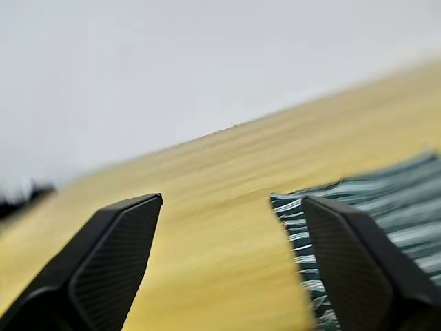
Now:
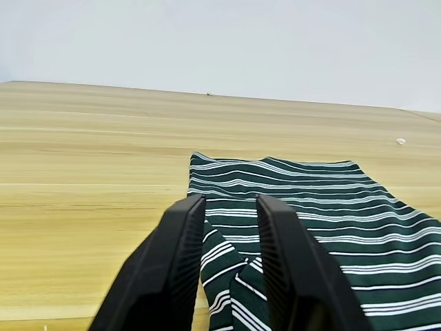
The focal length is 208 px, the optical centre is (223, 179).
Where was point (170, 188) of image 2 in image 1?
[273, 239]
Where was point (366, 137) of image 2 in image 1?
[425, 117]
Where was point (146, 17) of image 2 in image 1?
[175, 85]
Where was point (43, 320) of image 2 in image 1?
out of view
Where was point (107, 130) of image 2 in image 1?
[186, 196]
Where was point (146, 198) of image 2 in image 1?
[260, 255]
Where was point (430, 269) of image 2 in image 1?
out of view
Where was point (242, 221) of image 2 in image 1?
hidden
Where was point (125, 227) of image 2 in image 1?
[262, 290]
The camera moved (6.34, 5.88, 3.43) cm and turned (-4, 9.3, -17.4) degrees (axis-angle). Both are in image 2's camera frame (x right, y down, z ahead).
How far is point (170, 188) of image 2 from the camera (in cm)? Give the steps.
Same point in image 1: (273, 239)
Lens distortion: small
Without the rotation = (273, 239) rotated by (4, -9.3, 17.4) degrees = (221, 229)
Parallax in x = 221 - 170 = 51 px
Pixels from centre = 221 - 223 = -2 px
Depth = (focal length · move right - pixels from centre · move ahead) / parallax = (208 · 6.34 - (-2) · 3.43) / 51 = (1318.72 - (-6.86)) / 51 = 1325.58 / 51 = 26.0 cm
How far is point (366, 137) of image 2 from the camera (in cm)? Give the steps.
Same point in image 1: (425, 117)
Lens distortion: small
Without the rotation = (425, 117) rotated by (4, -9.3, 17.4) degrees = (380, 162)
Parallax in y = 162 - 137 = 25 px
Pixels from centre = 162 - 179 = -17 px
Depth = (focal length · move down - pixels from centre · move ahead) / parallax = (208 · 5.88 - (-17) · 3.43) / 25 = (1223.04 - (-58.31)) / 25 = 1281.35 / 25 = 51.3 cm
